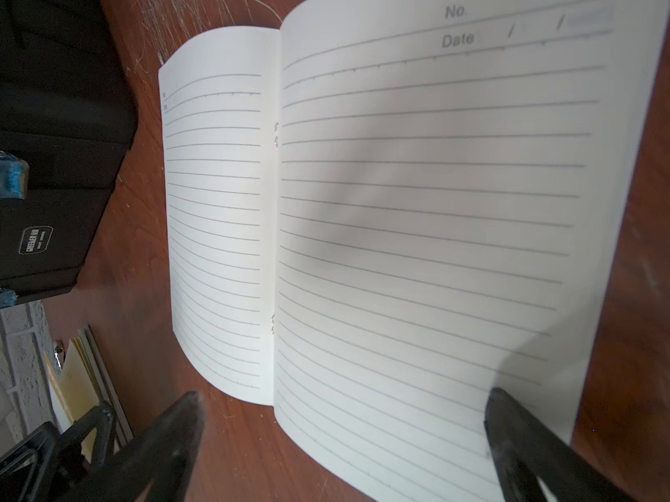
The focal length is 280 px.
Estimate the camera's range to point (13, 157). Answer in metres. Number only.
0.214

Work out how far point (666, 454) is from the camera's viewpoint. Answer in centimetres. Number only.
7.5

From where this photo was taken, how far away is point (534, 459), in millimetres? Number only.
72

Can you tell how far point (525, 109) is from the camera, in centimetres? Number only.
8.4

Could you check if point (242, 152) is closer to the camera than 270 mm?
Yes.

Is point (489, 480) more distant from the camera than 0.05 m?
Yes.

